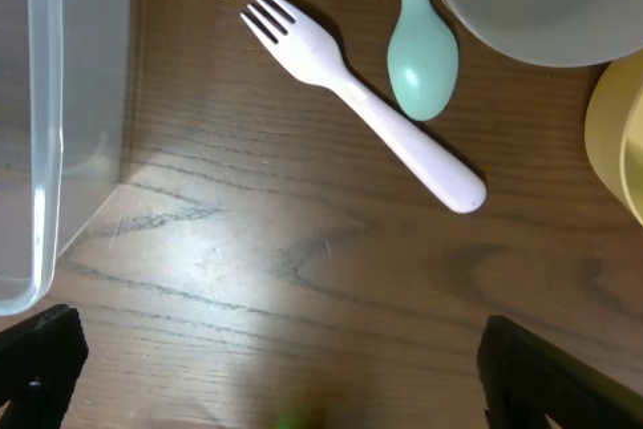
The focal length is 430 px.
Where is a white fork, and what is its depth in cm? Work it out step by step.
Position in the image: (303, 48)
Opposite edges: (256, 2), (473, 210)
Apparent size = √((473 - 256)² + (210 - 2)²) = 301 px
Actual size ≈ 15.5 cm
Distance = focal length · actual size / apparent size = 430 · 15.5 / 301 = 22.1 cm
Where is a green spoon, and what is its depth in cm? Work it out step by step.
Position in the image: (421, 48)
Opposite edges: (392, 35), (453, 35)
Apparent size = 453 - 392 = 61 px
Actual size ≈ 2.8 cm
Distance = focal length · actual size / apparent size = 430 · 2.8 / 61 = 19.7 cm
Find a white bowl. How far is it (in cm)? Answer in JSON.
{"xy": [566, 8], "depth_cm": 19.8}
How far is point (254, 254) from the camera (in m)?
0.255
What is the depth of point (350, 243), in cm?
24.9
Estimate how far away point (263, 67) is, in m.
0.218
